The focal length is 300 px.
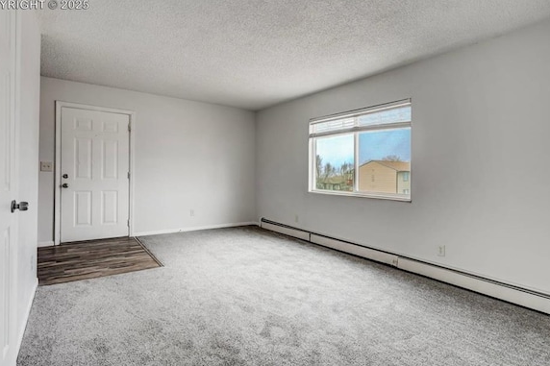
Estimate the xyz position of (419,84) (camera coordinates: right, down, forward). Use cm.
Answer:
(167, -114, 347)

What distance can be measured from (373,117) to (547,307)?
2675mm

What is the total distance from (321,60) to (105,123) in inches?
141

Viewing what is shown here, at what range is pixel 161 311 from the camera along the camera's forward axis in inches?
96.9

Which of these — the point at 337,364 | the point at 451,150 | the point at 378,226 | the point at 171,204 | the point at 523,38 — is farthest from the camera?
the point at 171,204

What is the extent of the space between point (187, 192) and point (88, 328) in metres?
3.63

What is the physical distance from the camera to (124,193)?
16.7 feet

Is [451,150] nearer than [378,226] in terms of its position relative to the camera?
Yes

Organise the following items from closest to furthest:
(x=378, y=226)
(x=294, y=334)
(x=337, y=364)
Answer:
1. (x=337, y=364)
2. (x=294, y=334)
3. (x=378, y=226)

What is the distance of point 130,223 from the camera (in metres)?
5.15

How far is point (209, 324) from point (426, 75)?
11.0ft

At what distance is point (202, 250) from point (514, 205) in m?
3.67

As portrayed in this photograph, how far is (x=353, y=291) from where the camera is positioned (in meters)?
2.91

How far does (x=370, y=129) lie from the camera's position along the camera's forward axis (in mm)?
4134

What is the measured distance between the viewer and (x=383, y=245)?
3.87 m

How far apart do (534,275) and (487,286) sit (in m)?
0.39

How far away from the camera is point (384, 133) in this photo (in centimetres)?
399

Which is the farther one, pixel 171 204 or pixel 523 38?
pixel 171 204

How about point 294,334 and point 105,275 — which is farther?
point 105,275

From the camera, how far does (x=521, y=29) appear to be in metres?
2.66

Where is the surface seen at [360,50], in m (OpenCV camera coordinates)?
(0.91, -1.42, 3.22)

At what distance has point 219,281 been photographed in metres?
3.13

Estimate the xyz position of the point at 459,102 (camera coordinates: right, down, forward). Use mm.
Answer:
(1897, -833, 3100)
